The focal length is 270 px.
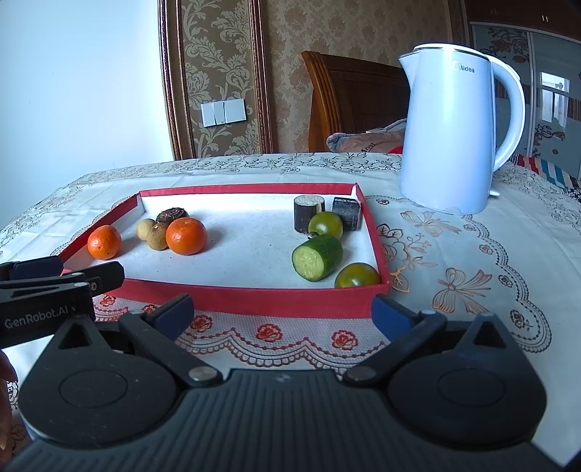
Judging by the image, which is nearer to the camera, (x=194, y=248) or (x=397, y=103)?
(x=194, y=248)

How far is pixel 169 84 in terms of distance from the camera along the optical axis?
0.773m

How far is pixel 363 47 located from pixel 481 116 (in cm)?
133.9

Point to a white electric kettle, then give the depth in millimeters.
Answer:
[454,130], 280 millimeters

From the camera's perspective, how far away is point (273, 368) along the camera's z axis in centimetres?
15.4

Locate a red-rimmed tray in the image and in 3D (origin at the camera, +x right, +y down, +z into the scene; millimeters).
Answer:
(254, 302), at (-18, 50, 180)

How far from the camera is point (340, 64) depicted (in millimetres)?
1129

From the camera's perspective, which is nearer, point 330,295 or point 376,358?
point 376,358

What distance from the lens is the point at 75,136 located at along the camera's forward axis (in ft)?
2.386

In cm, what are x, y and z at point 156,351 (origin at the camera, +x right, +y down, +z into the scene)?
(-3.4, 3.3, 6.2)

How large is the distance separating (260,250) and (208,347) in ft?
0.388

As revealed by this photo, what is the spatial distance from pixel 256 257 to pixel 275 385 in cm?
20.6

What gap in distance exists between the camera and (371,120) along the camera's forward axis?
1277mm

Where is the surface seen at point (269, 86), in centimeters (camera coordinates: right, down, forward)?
(-5.0, -59.2, 101.6)

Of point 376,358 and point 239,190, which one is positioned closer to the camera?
point 376,358

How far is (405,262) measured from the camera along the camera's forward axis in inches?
9.23

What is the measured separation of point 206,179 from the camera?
0.482 metres

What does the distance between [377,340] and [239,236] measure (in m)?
0.182

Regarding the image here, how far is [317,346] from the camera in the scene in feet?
0.545
